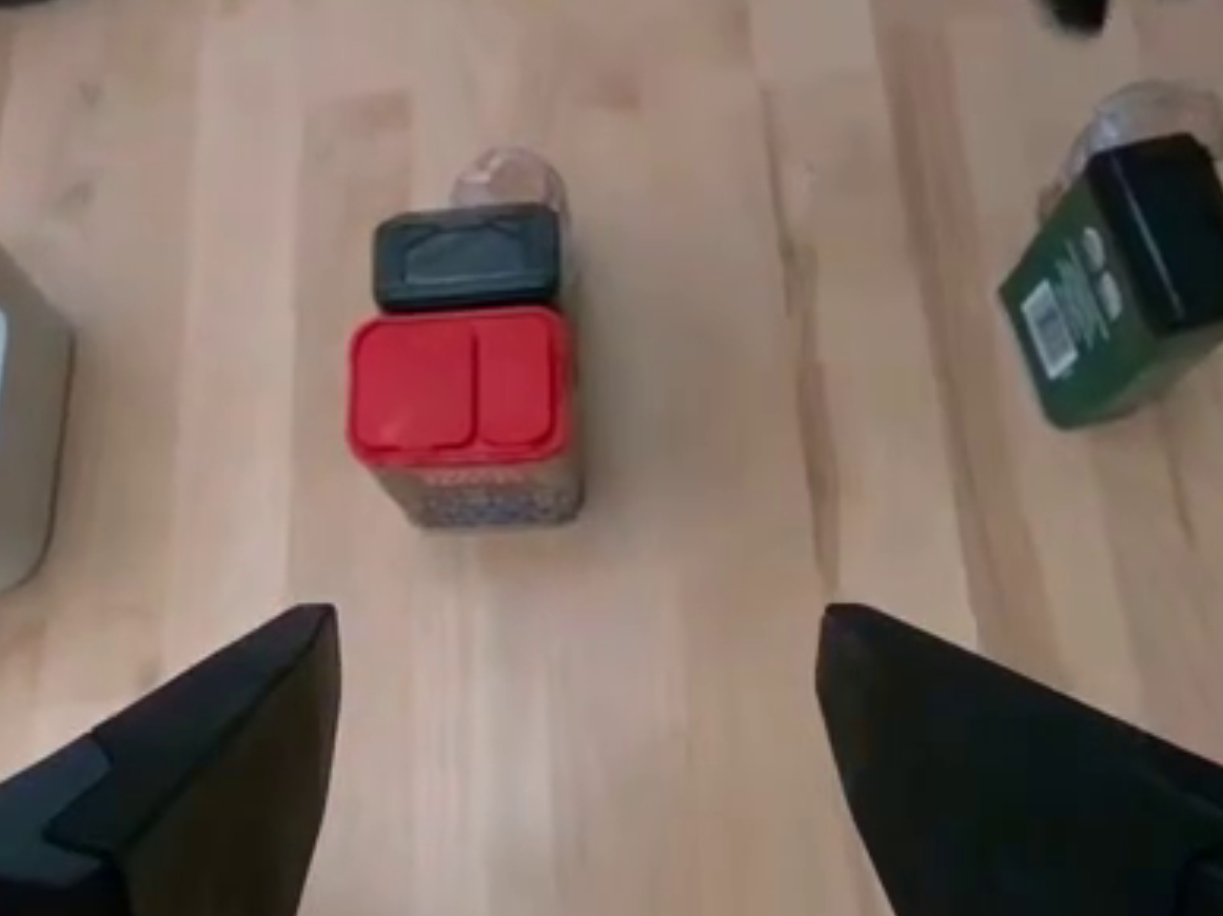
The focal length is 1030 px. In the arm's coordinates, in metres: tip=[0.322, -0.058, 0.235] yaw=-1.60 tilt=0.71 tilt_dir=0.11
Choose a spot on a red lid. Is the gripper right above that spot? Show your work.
Red lid: at (459, 371)
Going straight down, the gripper lands at: (603, 799)
Error right in the picture ≈ -0.035 m
Error up in the picture ≈ 0.114 m
Picture right, in the arm's axes = (cos(yaw), sin(yaw)) = (cos(-1.60), sin(-1.60)) = (-0.029, -1.000)
Picture up, in the arm's axes = (-sin(yaw), cos(yaw)) = (1.000, -0.029)
Move = error right · picture right + error up · picture up = -0.035 · (-0.029, -1.000) + 0.114 · (1.000, -0.029) = (0.115, 0.032) m
Goal = tip + move = (0.322, -0.058) + (0.115, 0.032) = (0.437, -0.026) m
Length of the move = √(0.115² + 0.032²) = 0.119 m
Lined up (within 0.02 m)? 0.119 ≥ 0.02, so no
